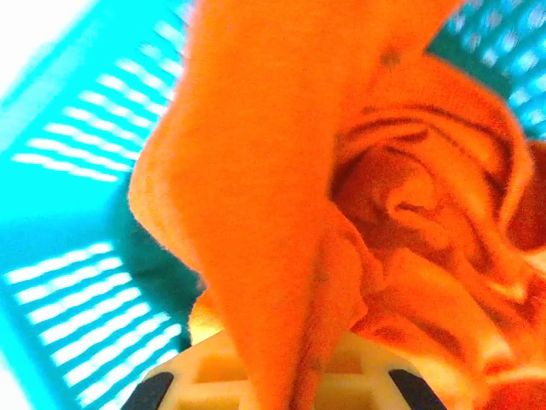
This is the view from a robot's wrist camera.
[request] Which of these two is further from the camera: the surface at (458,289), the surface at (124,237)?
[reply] the surface at (124,237)
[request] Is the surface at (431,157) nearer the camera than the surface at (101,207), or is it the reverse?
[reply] the surface at (431,157)
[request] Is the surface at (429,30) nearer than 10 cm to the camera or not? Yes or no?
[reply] no
